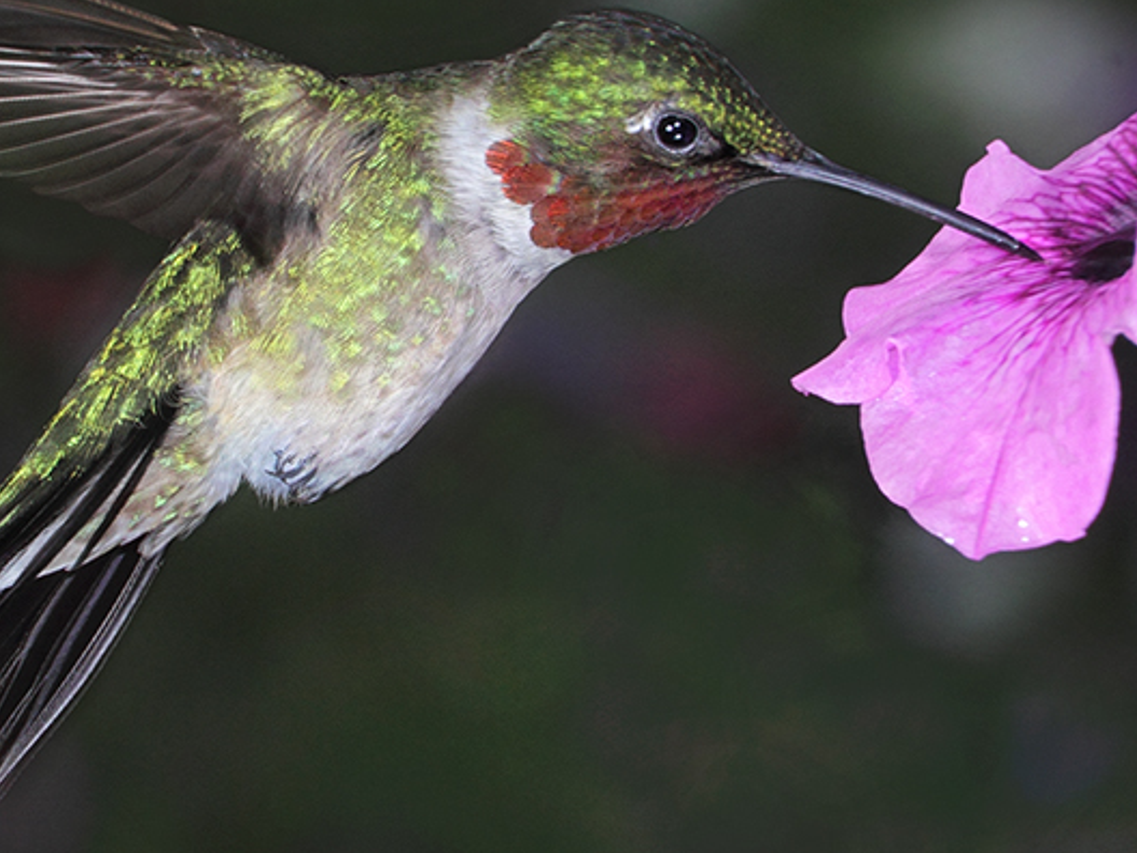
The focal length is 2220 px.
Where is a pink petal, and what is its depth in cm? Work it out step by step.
Position in the image: (998, 429)
Edges: (873, 472), (1116, 388)
Size in pixels = sqrt((1116 - 873)^2 + (472 - 388)^2) = 257 px
Actual size: about 1.4 cm
Depth = focal length * actual size / size in pixels = 2220 * 1.4 / 257 = 12.1 cm
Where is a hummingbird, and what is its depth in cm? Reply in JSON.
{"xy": [253, 268], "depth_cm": 14.5}
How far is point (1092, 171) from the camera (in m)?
0.128
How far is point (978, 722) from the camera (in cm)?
19.0
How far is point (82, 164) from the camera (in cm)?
14.1
